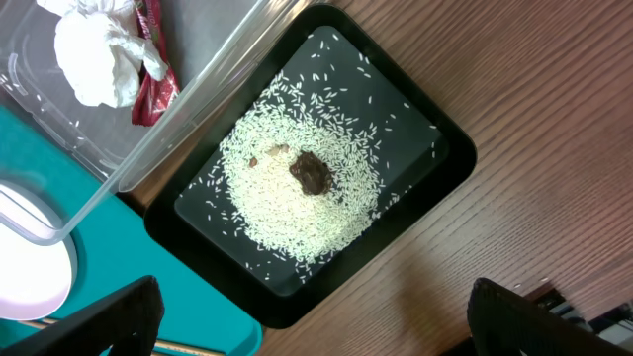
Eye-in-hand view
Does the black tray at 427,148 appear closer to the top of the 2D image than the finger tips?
Yes.
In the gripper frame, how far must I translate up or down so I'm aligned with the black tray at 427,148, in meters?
Down 0.030 m.
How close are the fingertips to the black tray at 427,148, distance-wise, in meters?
0.239 m.
